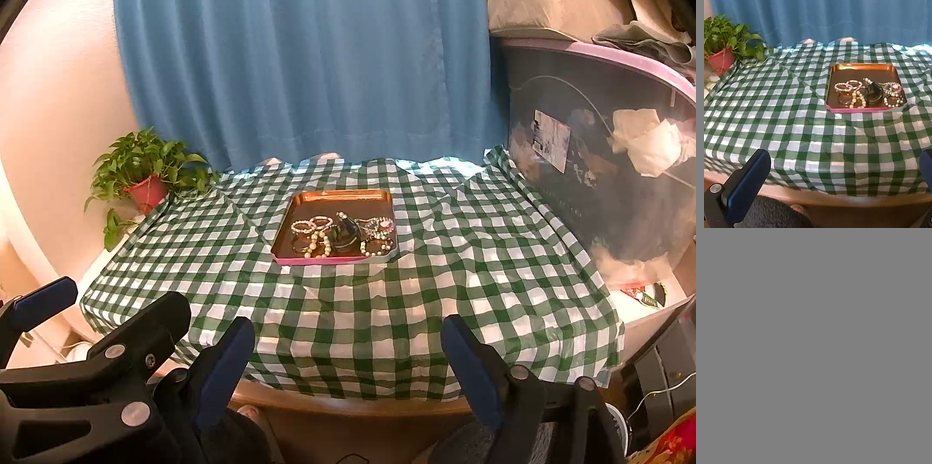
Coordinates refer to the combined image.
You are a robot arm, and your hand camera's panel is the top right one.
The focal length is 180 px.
[request] For my depth test, please say which of the potted plant at 719,54 and point 777,130 is the farther object.
[reply] the potted plant at 719,54
[request] Tell me the distance from the viewpoint to the orange tray at 860,67.
[reply] 25.6 in
[request] how far away is point 929,117 from the camera in this shot
[reply] 17.0 in
[request] How much distance separates the camera from point 754,33?
[reply] 31.4 in
